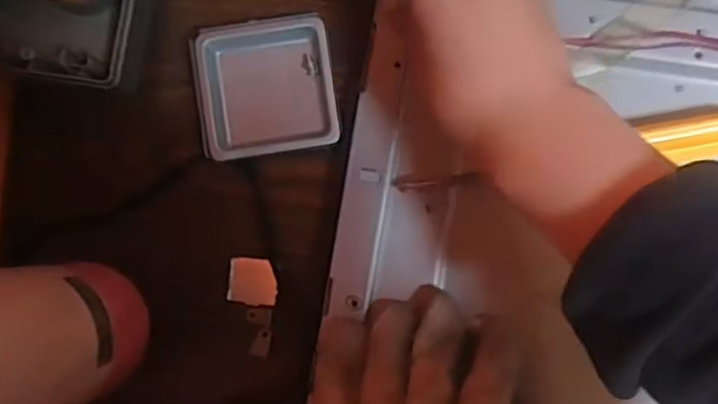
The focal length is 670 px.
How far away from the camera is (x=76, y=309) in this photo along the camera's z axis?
11.83 inches

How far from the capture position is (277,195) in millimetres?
365

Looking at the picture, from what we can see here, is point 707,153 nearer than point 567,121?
No

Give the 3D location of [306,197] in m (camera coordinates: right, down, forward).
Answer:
(-0.028, -0.003, 0.364)

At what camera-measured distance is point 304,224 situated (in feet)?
1.19

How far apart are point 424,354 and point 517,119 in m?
0.13

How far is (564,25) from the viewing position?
1.050ft

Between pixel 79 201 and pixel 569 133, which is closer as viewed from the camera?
pixel 569 133

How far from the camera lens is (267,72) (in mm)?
356

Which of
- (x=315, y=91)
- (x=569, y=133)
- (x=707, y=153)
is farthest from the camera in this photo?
(x=315, y=91)

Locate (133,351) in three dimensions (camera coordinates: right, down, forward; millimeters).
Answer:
(-115, 76, 349)

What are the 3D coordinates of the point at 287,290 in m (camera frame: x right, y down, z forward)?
(-0.038, 0.047, 0.360)

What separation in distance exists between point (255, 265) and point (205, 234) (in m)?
0.04

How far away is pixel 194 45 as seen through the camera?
351 mm

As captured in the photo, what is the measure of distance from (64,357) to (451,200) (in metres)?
0.19

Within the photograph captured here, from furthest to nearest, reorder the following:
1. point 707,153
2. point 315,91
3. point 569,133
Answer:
point 315,91, point 707,153, point 569,133

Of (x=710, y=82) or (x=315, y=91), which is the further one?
(x=315, y=91)

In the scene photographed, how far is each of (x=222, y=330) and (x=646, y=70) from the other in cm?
25.2

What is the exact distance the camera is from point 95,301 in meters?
0.32

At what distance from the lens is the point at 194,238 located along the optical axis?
368 millimetres

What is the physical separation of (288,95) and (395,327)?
132mm

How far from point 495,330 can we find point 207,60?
0.654 feet

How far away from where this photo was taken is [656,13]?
31.5cm
